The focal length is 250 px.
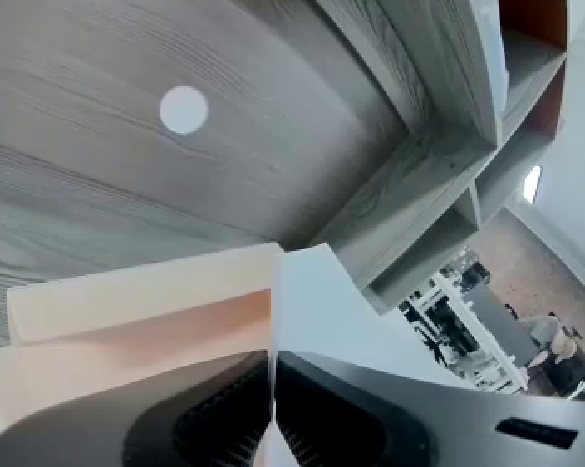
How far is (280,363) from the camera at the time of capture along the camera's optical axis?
0.317ft

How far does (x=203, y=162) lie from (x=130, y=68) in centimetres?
12.5

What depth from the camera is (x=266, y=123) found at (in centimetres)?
27.4

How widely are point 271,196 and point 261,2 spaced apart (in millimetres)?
237

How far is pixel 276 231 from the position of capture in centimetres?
40.8

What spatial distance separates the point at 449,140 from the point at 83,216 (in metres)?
0.46

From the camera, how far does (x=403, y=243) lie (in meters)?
0.35

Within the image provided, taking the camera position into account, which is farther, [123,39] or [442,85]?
[442,85]

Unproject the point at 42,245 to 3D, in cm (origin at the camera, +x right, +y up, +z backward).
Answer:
(-18.1, -1.0, -13.3)

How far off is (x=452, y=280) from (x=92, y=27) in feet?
9.02

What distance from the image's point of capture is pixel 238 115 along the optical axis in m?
0.25

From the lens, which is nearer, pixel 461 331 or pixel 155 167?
pixel 155 167

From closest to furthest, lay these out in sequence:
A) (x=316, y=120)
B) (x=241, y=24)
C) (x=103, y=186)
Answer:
1. (x=241, y=24)
2. (x=103, y=186)
3. (x=316, y=120)

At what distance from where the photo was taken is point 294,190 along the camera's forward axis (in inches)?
14.31

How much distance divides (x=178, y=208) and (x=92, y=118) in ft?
0.48

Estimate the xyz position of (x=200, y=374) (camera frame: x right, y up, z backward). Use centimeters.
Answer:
(-3.4, -5.3, -8.3)

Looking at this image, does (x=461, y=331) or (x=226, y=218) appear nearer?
(x=226, y=218)

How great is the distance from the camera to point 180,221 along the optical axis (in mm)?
275

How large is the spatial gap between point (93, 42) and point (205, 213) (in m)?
0.23

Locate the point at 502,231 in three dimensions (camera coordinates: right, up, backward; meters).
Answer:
(2.167, 0.006, -2.213)

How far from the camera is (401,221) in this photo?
0.36 metres

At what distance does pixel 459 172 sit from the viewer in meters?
0.31

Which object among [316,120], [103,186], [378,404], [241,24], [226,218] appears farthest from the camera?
[226,218]
